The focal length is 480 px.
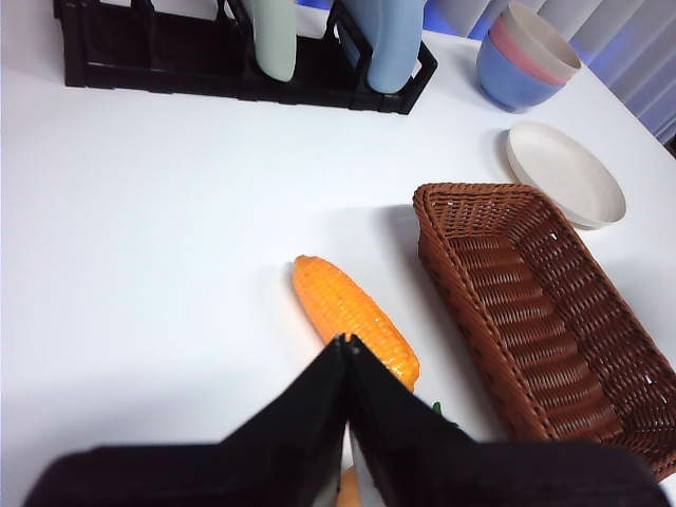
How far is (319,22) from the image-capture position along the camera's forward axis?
707 mm

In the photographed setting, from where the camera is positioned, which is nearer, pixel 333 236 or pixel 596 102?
pixel 333 236

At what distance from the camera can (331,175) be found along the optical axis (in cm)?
51.4

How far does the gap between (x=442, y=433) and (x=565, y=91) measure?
1.020 metres

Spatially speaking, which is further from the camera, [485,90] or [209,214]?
[485,90]

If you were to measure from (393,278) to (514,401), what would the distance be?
15.5cm

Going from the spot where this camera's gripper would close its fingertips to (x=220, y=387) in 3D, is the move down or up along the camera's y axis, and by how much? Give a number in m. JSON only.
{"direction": "down", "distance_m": 0.065}

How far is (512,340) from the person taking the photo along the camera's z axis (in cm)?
44.4

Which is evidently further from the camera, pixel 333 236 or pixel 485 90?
pixel 485 90

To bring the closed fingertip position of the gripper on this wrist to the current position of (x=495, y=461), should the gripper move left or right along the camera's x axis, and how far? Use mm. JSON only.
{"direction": "right", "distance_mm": 17}

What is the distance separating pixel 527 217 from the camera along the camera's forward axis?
527 millimetres

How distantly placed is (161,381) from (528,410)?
254mm

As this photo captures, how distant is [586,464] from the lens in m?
0.054

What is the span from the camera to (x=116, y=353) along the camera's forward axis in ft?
1.044

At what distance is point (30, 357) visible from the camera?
0.296 metres

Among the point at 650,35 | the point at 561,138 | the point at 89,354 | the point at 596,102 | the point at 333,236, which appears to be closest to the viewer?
the point at 89,354

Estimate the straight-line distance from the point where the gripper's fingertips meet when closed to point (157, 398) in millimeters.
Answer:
226

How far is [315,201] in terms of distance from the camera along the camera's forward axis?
0.480m

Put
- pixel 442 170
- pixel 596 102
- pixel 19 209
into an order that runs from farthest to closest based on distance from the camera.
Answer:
pixel 596 102
pixel 442 170
pixel 19 209

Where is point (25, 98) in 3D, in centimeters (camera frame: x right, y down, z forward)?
(-27.6, -13.4, 41.4)

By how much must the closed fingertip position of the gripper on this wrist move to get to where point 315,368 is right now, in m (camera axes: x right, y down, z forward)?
(-0.007, -0.001, -0.025)

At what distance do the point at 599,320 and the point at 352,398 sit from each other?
1.407 ft

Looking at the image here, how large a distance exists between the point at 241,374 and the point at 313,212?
0.602 ft

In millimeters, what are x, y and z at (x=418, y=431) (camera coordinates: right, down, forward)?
(12, 30, 81)

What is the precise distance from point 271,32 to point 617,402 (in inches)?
18.58

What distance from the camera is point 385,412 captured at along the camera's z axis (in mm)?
88

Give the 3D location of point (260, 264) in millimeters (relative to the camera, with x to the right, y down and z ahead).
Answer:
(-73, 9, 408)
